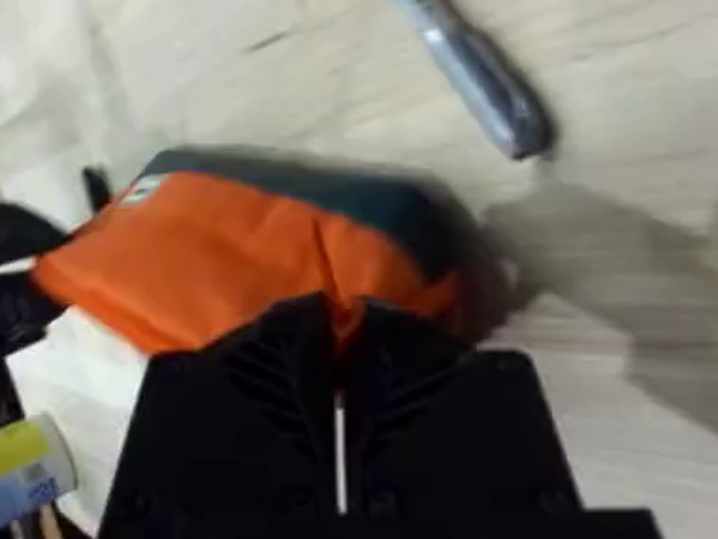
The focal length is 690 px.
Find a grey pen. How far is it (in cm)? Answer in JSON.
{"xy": [500, 98], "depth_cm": 20.7}
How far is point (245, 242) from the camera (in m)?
0.249
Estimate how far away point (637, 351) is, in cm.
20.8
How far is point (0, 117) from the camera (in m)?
0.623
